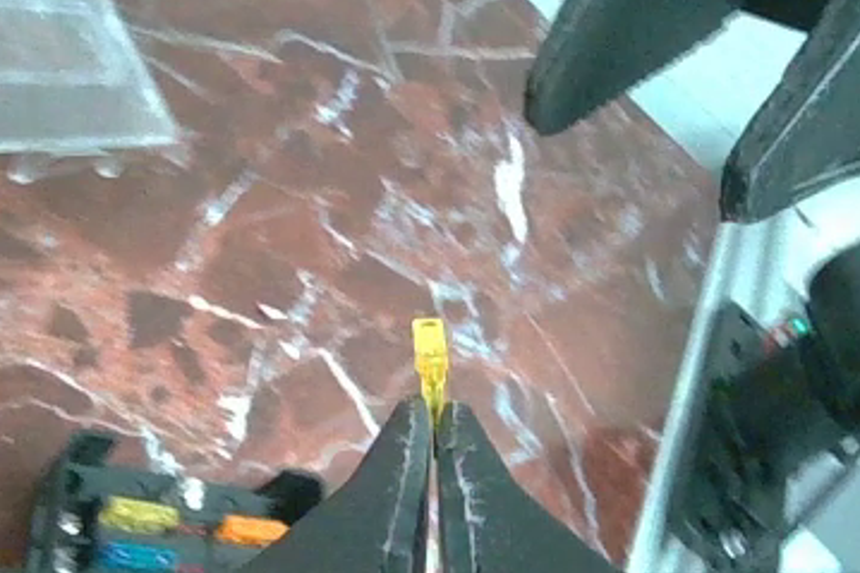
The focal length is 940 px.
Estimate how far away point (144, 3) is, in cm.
42.8
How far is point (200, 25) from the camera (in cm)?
44.3
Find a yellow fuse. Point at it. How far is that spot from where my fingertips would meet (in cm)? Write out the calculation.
Where the fingertips would meet: pixel (396, 415), depth ≈ 15.0 cm
Yellow fuse: pixel (123, 514), depth ≈ 26.1 cm
Ahead = object depth - fingertip depth = 26.1 - 15.0 = 11.1 cm
Right of the fingertips ≈ -8.1 cm
Down from the fingertips ≈ 4.1 cm
Straight-line distance = √(ahead² + right² + down²) = √(11.1² + (-8.1)² + 4.1²) = 14.3 cm
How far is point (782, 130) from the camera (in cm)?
15.2
